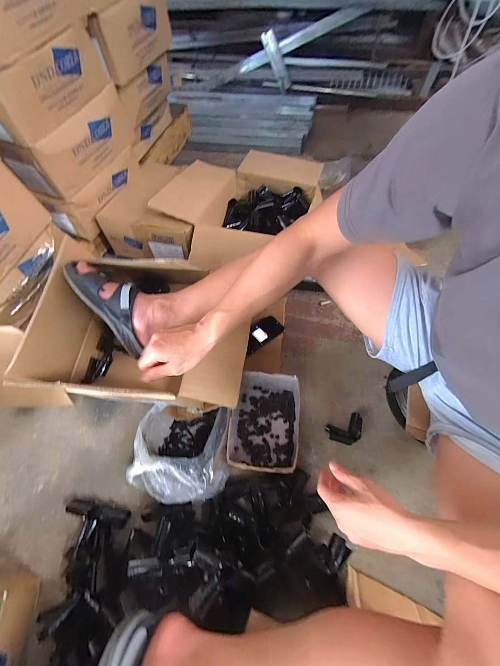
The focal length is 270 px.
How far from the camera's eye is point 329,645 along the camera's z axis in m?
0.334

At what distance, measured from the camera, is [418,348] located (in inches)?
20.04

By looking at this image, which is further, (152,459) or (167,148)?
(167,148)

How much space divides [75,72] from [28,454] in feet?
2.996

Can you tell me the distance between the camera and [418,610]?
0.463 metres

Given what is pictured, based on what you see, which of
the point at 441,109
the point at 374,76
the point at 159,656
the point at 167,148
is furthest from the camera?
the point at 374,76

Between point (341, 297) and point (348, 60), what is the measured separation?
2.036 meters

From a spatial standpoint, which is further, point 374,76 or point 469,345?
point 374,76

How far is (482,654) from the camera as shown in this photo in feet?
0.933

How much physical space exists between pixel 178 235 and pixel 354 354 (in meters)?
0.584

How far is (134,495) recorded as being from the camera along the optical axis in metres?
0.609

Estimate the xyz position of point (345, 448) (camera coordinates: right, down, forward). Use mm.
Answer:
(225, 272, 638)

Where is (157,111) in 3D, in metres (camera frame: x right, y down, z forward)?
(-0.329, -0.784, 0.959)

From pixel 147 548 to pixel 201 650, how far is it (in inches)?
7.88

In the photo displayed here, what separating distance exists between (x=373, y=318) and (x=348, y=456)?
1.063 ft

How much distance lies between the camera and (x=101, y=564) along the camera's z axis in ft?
1.608

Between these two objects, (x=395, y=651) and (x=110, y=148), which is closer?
(x=395, y=651)

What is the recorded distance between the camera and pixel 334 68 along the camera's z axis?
1687 mm

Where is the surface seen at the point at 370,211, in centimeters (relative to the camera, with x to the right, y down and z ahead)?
(13.5, -13.7, 30.4)

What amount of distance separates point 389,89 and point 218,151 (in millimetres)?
977

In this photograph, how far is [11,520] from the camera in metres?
0.601

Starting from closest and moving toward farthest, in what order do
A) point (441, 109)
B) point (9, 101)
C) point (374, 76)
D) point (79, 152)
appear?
point (441, 109), point (9, 101), point (79, 152), point (374, 76)

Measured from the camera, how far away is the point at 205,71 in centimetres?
171.4
